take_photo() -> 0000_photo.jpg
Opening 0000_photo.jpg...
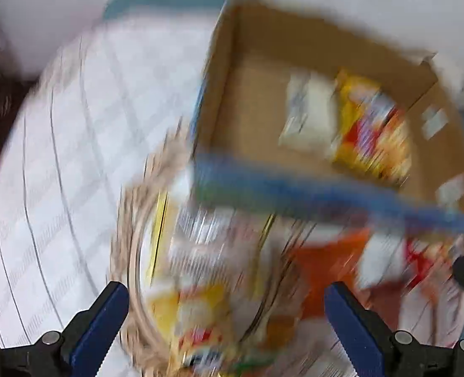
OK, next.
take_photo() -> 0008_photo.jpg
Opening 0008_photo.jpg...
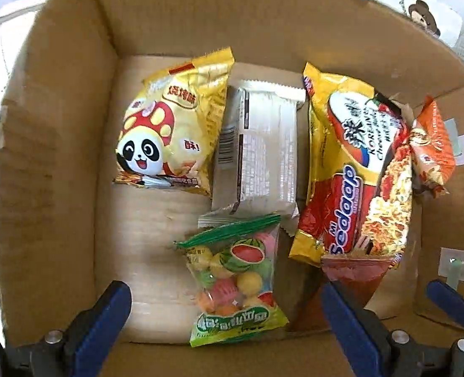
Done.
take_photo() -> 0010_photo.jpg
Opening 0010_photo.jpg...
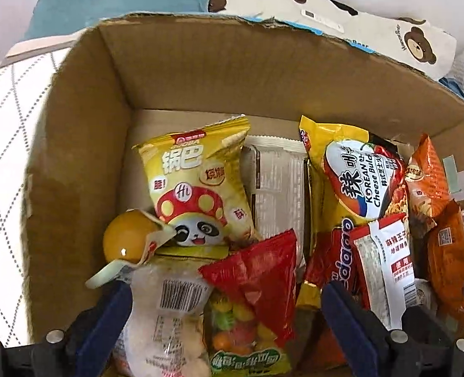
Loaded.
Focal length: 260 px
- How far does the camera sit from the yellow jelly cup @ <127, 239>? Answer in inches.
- 5.7 in
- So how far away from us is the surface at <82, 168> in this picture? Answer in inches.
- 5.5 in
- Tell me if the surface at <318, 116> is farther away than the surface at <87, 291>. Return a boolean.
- true
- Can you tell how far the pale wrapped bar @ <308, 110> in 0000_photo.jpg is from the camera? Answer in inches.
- 11.8 in
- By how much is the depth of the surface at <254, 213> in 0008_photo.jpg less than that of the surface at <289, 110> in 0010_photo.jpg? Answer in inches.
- 1.8 in
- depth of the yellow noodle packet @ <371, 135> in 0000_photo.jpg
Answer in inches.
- 11.4 in
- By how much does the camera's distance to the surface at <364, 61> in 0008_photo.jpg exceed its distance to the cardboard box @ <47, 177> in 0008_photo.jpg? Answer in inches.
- 2.8 in
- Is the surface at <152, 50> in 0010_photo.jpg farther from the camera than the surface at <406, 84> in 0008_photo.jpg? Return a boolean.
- false
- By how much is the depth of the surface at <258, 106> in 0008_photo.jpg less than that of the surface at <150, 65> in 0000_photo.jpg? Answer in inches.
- 5.9 in
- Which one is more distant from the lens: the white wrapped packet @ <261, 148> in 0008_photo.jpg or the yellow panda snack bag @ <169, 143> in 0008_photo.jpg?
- the white wrapped packet
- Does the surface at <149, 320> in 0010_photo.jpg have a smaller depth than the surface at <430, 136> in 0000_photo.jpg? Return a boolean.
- true
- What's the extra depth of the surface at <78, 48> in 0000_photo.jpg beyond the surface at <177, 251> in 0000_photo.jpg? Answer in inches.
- 5.3 in
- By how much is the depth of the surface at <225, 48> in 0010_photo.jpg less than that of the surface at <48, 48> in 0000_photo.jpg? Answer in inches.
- 40.1 in
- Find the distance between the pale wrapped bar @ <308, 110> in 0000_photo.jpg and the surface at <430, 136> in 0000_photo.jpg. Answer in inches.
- 8.8 in
